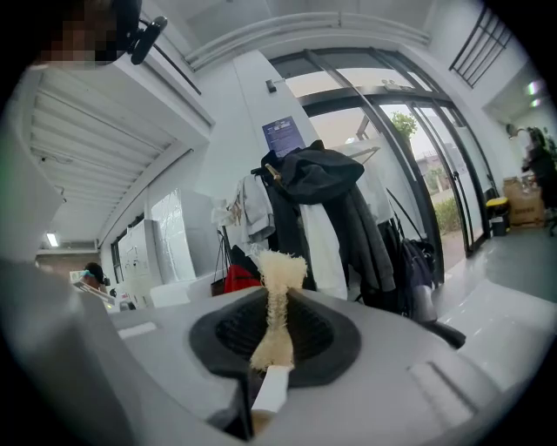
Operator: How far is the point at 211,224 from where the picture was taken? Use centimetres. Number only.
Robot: 108
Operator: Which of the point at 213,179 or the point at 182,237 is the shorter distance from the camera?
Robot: point at 182,237
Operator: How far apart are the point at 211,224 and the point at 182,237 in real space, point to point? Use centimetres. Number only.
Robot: 33
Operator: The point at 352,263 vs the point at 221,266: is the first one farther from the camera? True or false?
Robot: False.
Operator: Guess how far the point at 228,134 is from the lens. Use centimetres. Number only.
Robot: 121
